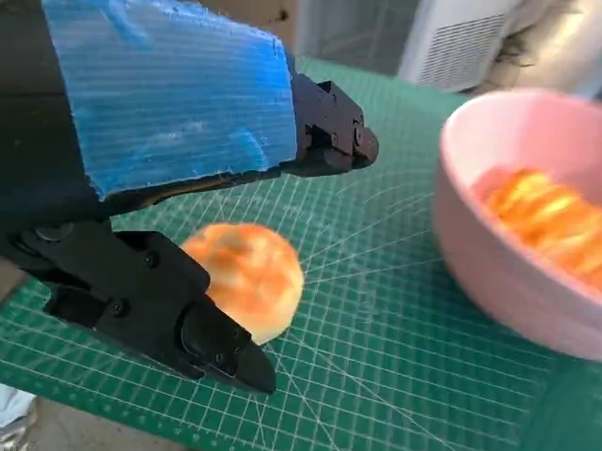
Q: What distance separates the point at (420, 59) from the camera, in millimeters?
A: It's 1508 mm away.
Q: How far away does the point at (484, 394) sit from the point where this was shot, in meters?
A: Its depth is about 0.215 m.
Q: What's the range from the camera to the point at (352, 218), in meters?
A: Approximately 0.296 m.
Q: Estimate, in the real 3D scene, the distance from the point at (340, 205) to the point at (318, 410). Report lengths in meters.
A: 0.160 m or so.
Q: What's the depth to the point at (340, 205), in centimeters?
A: Around 30.4 cm.
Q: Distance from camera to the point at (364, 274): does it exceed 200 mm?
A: Yes
